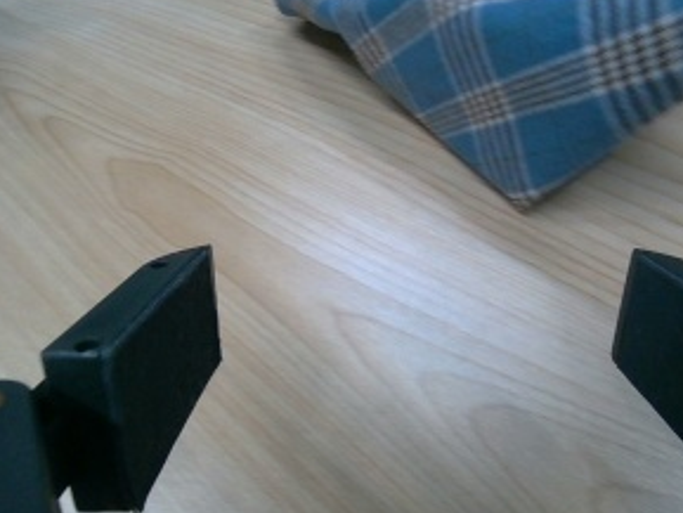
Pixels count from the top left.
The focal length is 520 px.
If you measured straight from the point at (329, 88) to the point at (537, 15) with a ruler, what would you get in centimetres? A rough figure will do. Reply in plain English.
~11 centimeters
Determine the distance from the point at (379, 154) to the point at (644, 327). Measure in centimetres. A rough figure will do. Reply in plain English.
Roughly 12 centimeters in a straight line.
Who's farther from the camera here, the point at (324, 391) or the point at (379, 154)? Reply in plain English.
The point at (379, 154), it's more distant.
What depth does the camera see the point at (644, 327) at in centimetres? A rough figure will do. Reply in plain English.
Estimated at 9 centimeters.
What's the distance from my viewpoint to the point at (258, 102) in centimetres? A rough figure will do. Reply in plain English.
About 22 centimeters from the camera.
